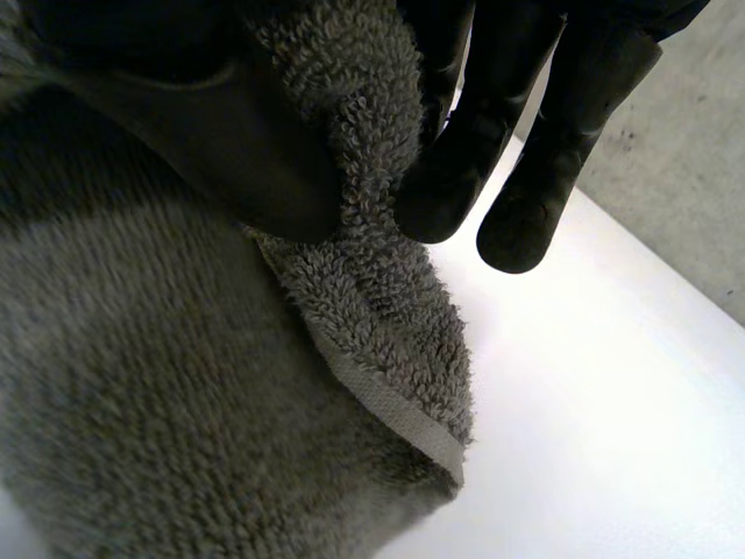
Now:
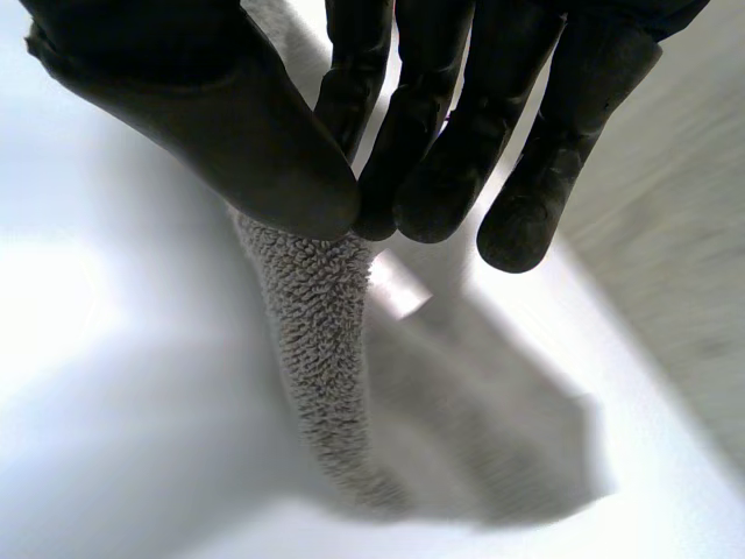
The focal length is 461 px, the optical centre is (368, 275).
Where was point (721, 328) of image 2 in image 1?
[630, 116]
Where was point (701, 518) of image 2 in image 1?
[644, 305]
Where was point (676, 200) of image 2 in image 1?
out of view
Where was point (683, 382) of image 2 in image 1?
[606, 188]
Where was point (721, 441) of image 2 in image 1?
[653, 237]
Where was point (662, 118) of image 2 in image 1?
out of view
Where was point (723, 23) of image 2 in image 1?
out of view
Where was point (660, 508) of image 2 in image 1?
[599, 300]
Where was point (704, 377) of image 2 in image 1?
[625, 175]
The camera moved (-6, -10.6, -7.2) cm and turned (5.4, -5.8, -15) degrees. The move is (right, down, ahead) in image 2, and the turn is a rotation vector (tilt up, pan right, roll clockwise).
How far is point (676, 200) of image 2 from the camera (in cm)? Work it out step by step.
Same point in image 1: out of view, so can't triangulate
Depth by eye: about 57.3 cm
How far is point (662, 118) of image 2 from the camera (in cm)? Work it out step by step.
Same point in image 1: out of view, so can't triangulate
Depth by eye: about 58.2 cm
